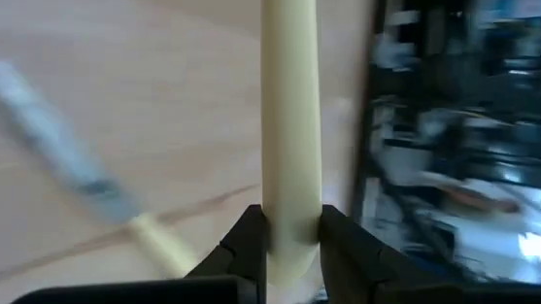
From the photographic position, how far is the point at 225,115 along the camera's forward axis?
0.853 ft

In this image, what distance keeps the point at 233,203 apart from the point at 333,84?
0.246m

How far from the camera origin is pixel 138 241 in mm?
201

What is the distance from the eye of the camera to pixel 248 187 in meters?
0.302

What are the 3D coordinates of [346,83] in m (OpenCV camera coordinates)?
(0.116, -0.106, 0.489)

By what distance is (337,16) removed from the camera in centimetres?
42.5

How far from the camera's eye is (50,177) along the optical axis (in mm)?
152

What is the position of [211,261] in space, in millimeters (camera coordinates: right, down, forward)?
(-13, 24, 67)

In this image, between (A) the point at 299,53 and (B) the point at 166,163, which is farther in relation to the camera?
(B) the point at 166,163

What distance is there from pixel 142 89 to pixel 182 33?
5.0 centimetres

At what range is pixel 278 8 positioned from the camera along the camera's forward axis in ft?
0.323

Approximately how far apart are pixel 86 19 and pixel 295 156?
0.450 feet

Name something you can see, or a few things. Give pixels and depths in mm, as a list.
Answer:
- cream-handled utensil [290,129]: 96 mm

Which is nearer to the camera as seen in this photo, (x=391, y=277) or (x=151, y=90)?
(x=391, y=277)

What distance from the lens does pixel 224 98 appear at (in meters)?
0.256

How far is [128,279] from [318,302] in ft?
1.346

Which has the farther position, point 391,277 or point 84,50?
point 84,50

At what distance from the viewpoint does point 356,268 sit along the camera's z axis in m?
0.070
